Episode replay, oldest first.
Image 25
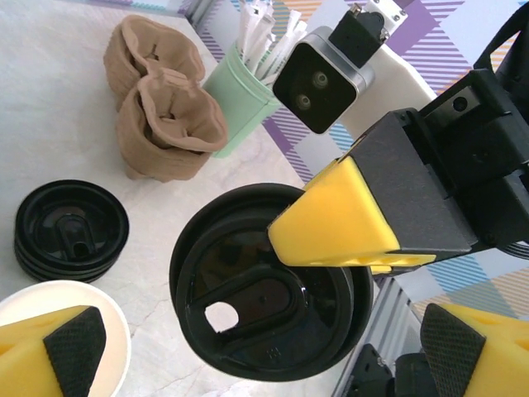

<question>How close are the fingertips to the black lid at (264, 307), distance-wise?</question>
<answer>Roughly 1.6 in</answer>
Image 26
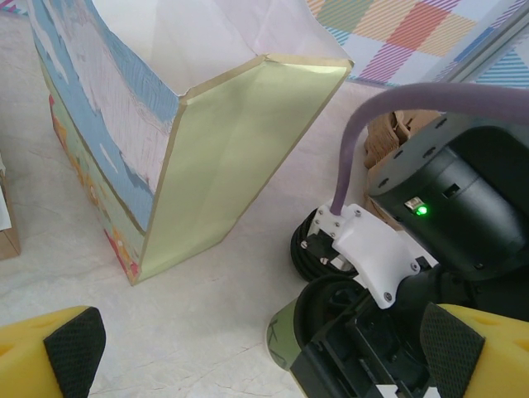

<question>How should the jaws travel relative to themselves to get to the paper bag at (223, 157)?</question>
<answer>0.8 in to the left, 0.5 in up, 4.2 in forward</answer>
